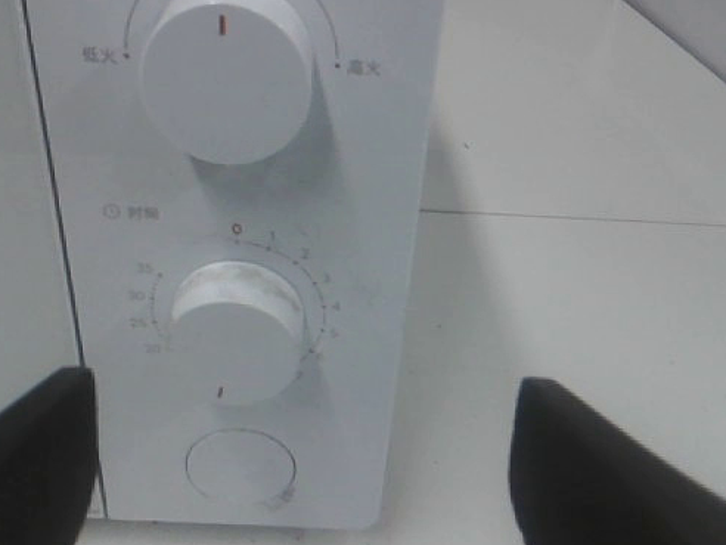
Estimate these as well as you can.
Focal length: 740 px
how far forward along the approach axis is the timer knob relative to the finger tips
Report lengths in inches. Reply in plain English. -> The remaining forward travel before the fingers are even with the timer knob is 2.5 inches.
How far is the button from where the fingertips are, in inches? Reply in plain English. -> Measured from the fingertips, the button is 4.9 inches away.
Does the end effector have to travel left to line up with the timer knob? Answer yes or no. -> yes
